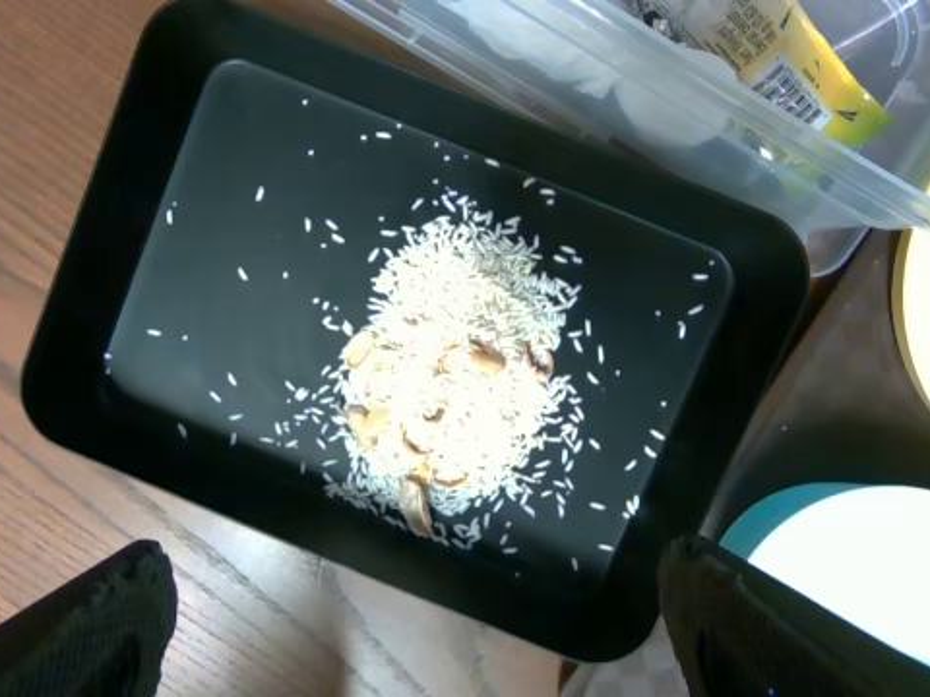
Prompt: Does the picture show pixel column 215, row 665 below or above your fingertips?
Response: below

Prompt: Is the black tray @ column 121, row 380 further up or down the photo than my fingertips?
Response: up

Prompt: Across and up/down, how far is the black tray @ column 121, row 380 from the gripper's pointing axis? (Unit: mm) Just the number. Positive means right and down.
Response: (-133, 67)

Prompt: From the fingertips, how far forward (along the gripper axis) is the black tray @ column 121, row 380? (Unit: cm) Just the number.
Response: 18.2

